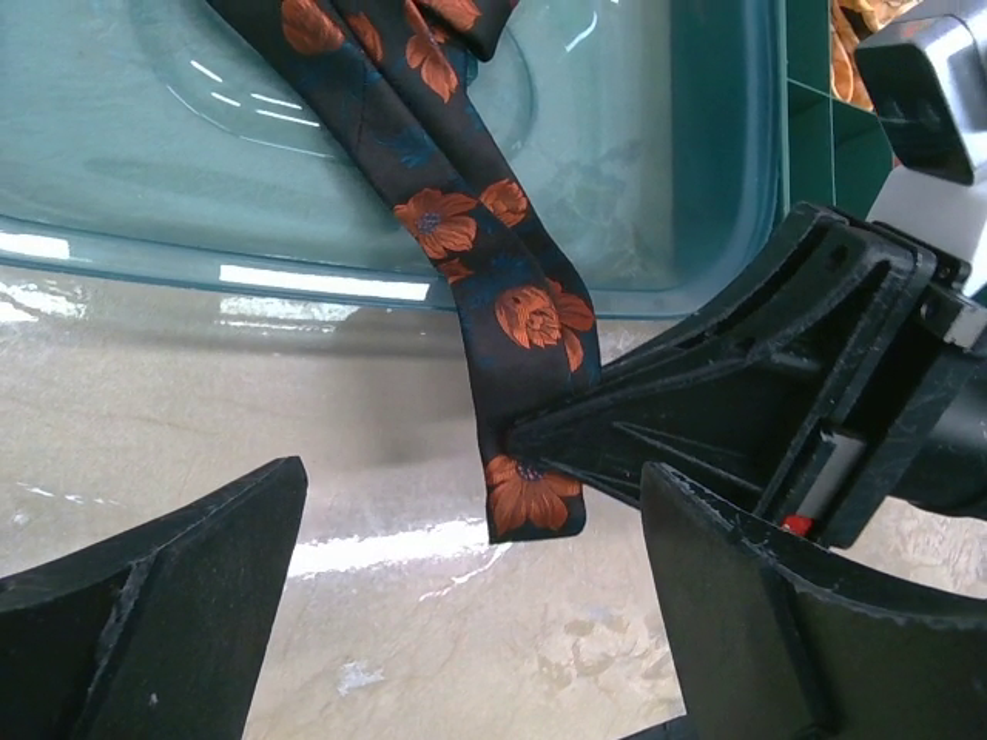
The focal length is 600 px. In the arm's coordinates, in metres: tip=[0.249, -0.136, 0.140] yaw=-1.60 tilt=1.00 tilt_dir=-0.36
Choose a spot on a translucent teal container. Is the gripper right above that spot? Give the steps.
Translucent teal container: at (162, 161)
Going straight down, the gripper lands at: (346, 451)
Gap right in the picture ≈ -0.075 m
Gap up in the picture ≈ 0.115 m
Picture right, in the arm's axes = (cos(yaw), sin(yaw)) = (cos(-1.60), sin(-1.60)) = (-0.029, -1.000)
Picture up, in the arm's axes = (-sin(yaw), cos(yaw)) = (1.000, -0.029)
Move = gap right × picture right + gap up × picture up = -0.075 × (-0.029, -1.000) + 0.115 × (1.000, -0.029) = (0.117, 0.072) m
Goal = tip + move = (0.249, -0.136) + (0.117, 0.072) = (0.366, -0.064) m
Length of the move = √(0.117² + 0.072²) = 0.137 m
Lined up (within 0.02 m)? 0.137 ≥ 0.02, so no
